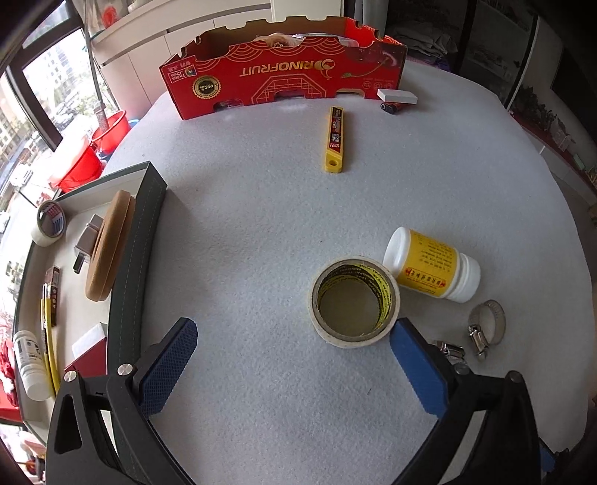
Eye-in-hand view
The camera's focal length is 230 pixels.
Next: the red carton located at <283, 74> or the yellow-labelled white bottle located at <429, 264>, which is closer to the camera? The yellow-labelled white bottle
14cm: is the yellow utility knife located at <336, 139> farther than that from the camera? (yes/no) Yes
Need depth of the white tape roll located at <354, 302> from the camera. 13.8cm
Tell me the distance from the camera to the grey-rimmed tray located at <137, 261>. 14.1cm
distance camera the white block located at <396, 97> 21.0cm
Which of these two is further from the camera: the wooden disc located at <109, 246>, the spot at <288, 105>? The spot at <288, 105>
Distance from the yellow-labelled white bottle located at <429, 264> to the yellow utility knife located at <336, 139>? 13.9cm
Looking at this photo, is the spot at <318, 338> or the spot at <202, 193> farther from where the picture was taken? The spot at <202, 193>
